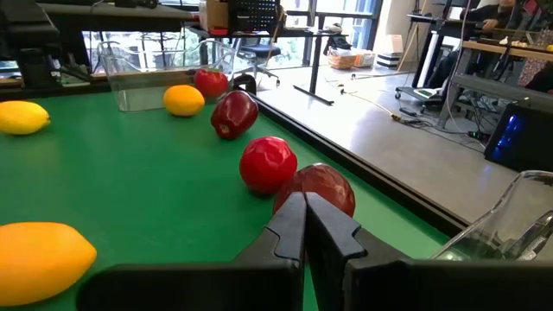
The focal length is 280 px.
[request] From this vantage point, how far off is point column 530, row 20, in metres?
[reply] Around 2.453m
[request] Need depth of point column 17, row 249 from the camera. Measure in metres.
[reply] Around 0.192m
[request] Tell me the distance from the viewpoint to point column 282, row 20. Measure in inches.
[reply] Around 97.5in
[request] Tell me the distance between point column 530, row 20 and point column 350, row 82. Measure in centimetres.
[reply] Around 217.0cm
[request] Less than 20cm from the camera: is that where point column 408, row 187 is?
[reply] No
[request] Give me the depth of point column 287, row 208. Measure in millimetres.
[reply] Around 87mm
